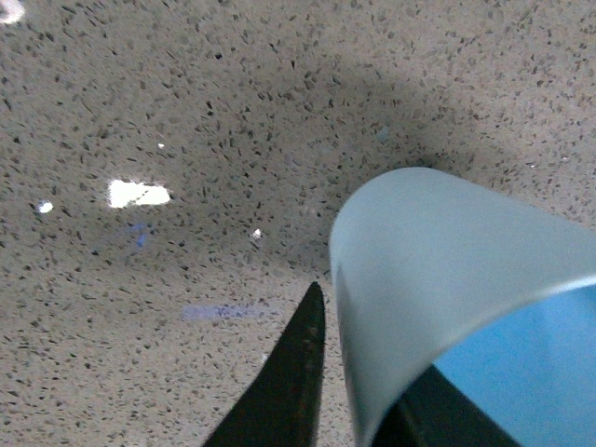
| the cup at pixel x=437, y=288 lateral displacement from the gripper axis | Right 0.7 inches. |
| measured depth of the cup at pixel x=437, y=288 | 2.7 inches. |
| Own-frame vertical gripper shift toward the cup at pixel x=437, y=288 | Up. |
